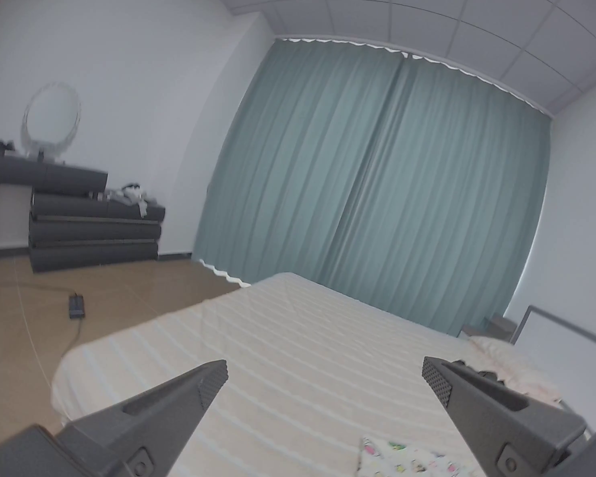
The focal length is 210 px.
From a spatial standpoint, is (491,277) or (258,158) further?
(258,158)

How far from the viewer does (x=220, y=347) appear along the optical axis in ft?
1.849

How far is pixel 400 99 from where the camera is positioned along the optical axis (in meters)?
1.639

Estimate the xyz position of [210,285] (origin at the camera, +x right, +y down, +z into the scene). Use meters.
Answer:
(-0.853, 0.435, 1.923)

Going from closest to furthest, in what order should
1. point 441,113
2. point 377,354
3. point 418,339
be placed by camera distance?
point 377,354 < point 418,339 < point 441,113

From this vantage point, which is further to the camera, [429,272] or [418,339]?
[429,272]

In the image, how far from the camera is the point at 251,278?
209.2 cm

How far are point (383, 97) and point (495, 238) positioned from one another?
165.1 centimetres

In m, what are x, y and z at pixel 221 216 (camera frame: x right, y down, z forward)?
(-0.821, -0.238, 2.220)

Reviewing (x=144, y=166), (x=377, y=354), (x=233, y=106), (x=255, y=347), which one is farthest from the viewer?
(x=233, y=106)

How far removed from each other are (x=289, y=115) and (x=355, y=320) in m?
1.974

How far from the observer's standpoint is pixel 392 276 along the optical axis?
1649mm

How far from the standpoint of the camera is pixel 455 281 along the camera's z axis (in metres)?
1.472

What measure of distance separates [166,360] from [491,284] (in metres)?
2.274

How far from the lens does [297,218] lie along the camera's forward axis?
194.5cm

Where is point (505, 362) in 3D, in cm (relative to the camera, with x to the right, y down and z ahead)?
(120.5, 70.4, 72.5)

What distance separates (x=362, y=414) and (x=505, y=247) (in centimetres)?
194.8

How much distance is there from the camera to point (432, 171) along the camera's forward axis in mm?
1545

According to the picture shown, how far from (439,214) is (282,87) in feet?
6.660

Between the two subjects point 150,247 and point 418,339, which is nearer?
point 418,339

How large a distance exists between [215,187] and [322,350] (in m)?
2.086

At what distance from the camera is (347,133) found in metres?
1.798

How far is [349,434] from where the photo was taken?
354 millimetres
